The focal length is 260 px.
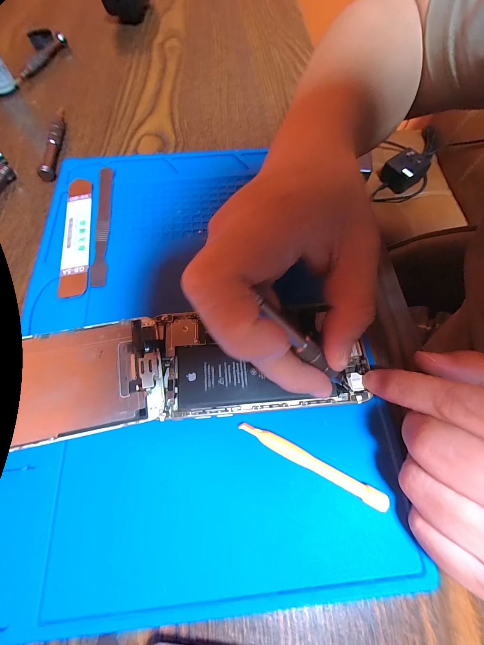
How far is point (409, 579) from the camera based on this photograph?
0.12m

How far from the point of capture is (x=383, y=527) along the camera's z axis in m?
0.14

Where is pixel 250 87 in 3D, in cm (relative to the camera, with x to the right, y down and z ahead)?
(0.9, -26.9, 29.5)

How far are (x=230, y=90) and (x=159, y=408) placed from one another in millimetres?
344

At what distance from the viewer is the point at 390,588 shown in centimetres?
12.2

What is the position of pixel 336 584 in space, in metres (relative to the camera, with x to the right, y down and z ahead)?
(0.045, 0.125, 0.122)

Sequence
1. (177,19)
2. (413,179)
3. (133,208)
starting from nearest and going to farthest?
1. (133,208)
2. (177,19)
3. (413,179)

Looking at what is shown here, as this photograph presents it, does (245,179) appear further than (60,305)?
Yes

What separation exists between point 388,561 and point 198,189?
0.28 metres

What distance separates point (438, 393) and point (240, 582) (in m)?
0.13

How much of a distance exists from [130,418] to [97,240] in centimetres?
13.9

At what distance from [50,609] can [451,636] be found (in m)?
0.19

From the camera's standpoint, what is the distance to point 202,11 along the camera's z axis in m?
0.36

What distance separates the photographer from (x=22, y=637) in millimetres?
114

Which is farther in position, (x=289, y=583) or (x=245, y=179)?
(x=245, y=179)

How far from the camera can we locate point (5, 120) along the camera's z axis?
263mm

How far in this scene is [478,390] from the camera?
0.11 meters

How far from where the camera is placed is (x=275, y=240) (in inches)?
3.67

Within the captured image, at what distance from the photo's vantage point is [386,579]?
124 mm

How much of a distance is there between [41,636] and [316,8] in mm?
657

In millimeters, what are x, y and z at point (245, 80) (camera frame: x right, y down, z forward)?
(4, -284, 301)

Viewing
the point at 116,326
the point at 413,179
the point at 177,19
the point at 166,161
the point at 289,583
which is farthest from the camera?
the point at 413,179

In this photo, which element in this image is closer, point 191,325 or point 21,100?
point 191,325
